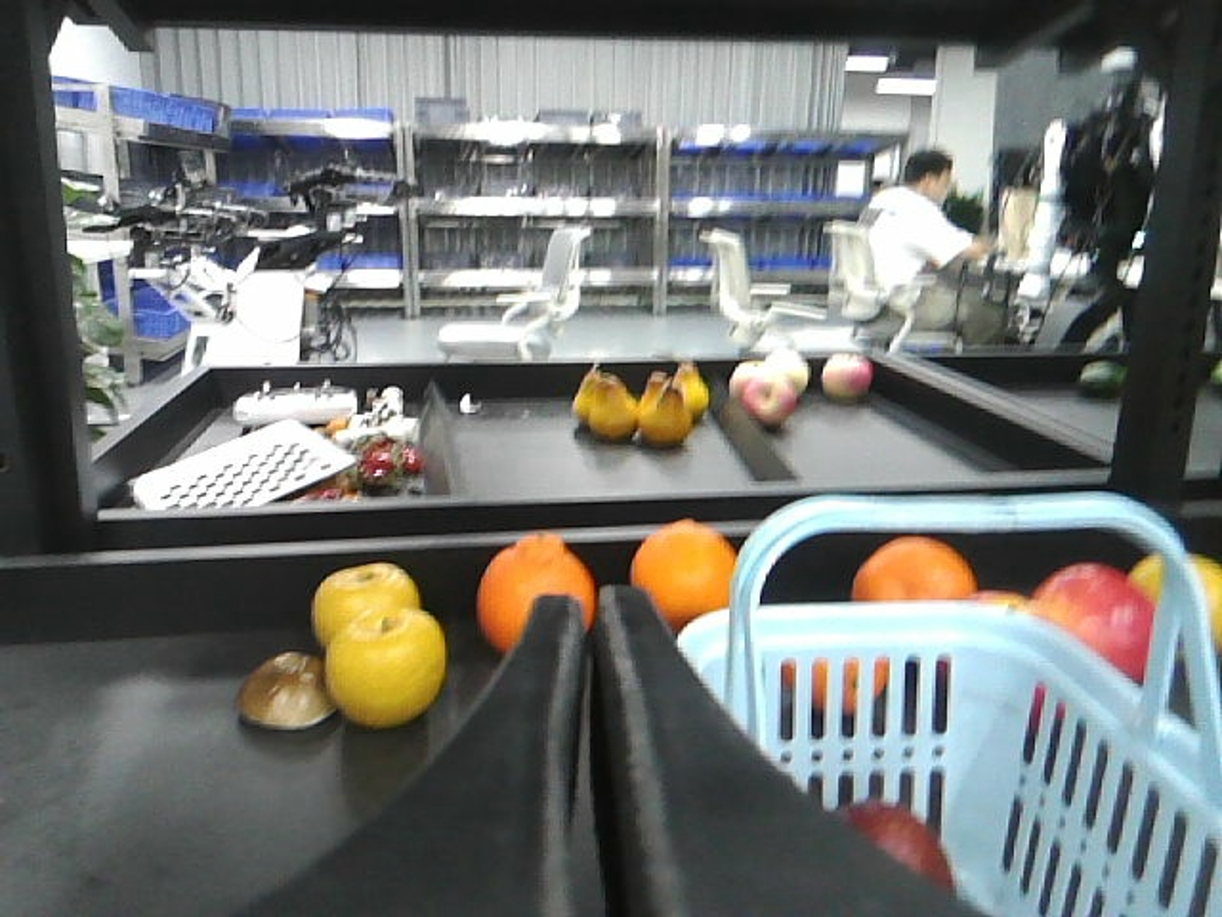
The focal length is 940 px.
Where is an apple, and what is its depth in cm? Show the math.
Location: (371, 587)
Opposite edges: (311, 617), (408, 575)
Apparent size = √((408 − 311)² + (617 − 575)²) = 106 px
True size ≈ 7.6 cm
Distance from the camera = focal length × true size / apparent size = 940 × 7.6 / 106 = 67.4 cm
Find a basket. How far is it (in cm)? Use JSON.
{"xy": [1072, 797], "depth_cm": 44.8}
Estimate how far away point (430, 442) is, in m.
1.252
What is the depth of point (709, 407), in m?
1.510
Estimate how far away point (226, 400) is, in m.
1.478
